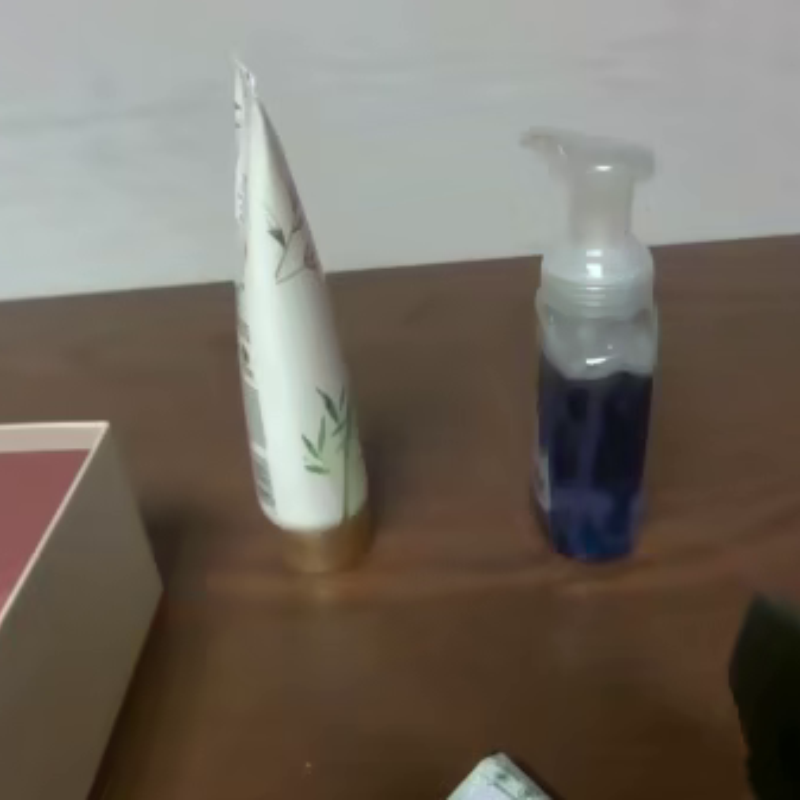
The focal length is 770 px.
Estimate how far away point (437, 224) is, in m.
0.594
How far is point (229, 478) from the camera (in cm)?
40.7
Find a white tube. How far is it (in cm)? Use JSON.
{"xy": [297, 395], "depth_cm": 29.6}
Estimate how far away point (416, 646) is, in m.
0.302
